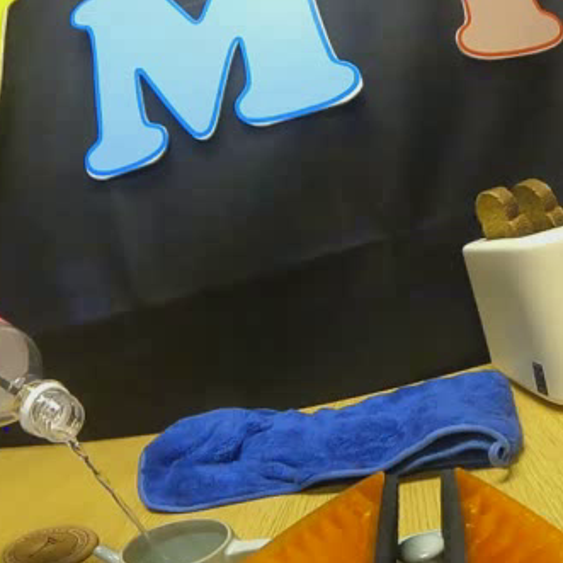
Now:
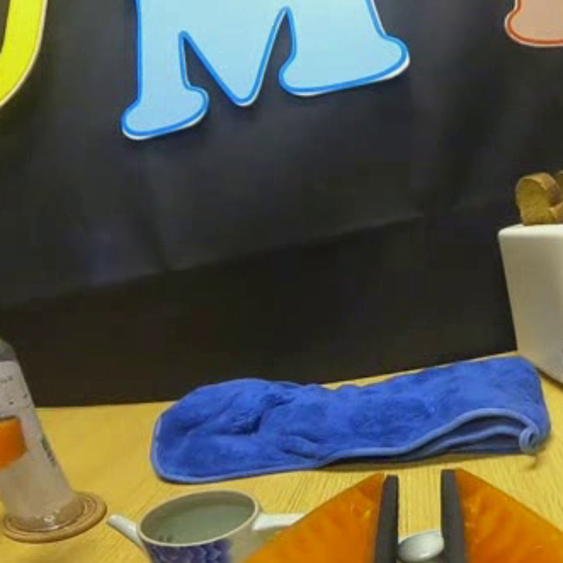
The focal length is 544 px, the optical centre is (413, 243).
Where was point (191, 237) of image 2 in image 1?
[161, 271]
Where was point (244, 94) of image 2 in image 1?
[202, 127]
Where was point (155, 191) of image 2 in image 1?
[122, 230]
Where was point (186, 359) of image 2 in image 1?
[164, 394]
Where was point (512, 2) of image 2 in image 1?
[462, 16]
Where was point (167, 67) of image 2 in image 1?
[126, 104]
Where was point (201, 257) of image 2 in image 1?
[173, 290]
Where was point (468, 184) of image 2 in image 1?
[430, 202]
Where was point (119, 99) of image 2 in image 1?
[82, 139]
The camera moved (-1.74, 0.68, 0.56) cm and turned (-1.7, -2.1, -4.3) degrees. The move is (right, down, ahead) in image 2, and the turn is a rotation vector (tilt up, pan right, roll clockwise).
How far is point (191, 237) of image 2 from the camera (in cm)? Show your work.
In image 1: (161, 271)
Lens distortion: too large to triangulate
Estimated depth ≈ 61.8 cm
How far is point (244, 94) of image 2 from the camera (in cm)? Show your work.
In image 1: (202, 127)
Lens distortion: too large to triangulate
Estimated depth ≈ 61.8 cm
